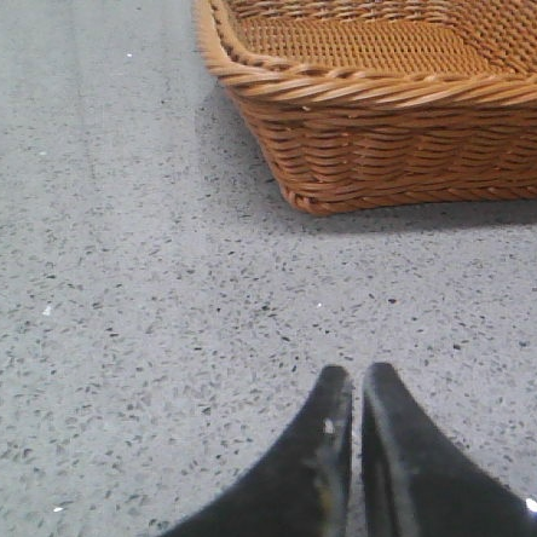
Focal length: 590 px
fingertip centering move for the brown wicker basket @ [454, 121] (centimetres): right by 3.7, up by 4.5
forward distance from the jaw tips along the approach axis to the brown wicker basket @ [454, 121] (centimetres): 11.9
